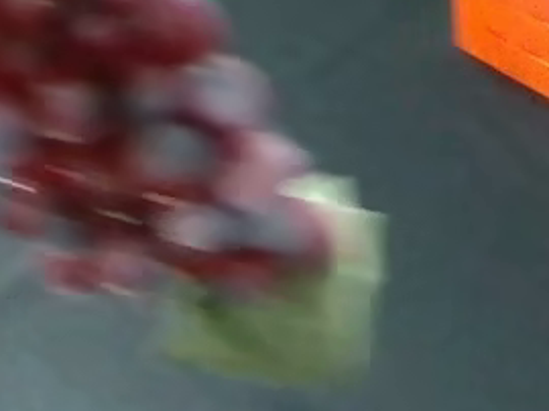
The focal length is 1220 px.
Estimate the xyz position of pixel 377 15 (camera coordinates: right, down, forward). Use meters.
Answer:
(0.042, -0.078, 0.514)

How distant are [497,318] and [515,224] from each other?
39 millimetres

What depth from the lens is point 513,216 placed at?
0.444 meters

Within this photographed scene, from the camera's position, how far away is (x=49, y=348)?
0.443 m

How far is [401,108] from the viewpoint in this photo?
481mm

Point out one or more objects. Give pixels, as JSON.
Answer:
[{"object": "grapes", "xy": [78, 78]}]

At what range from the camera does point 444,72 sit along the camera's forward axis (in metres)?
0.489

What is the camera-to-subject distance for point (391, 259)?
0.441m

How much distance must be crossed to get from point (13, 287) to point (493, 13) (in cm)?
20.6

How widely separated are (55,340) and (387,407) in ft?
0.410

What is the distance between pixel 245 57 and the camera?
1.679ft

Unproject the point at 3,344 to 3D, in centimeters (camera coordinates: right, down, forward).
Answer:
(-10.0, 5.1, 44.7)

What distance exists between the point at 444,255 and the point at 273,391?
0.079 metres

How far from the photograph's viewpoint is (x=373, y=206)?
0.456 meters

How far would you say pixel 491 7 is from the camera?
0.458 m
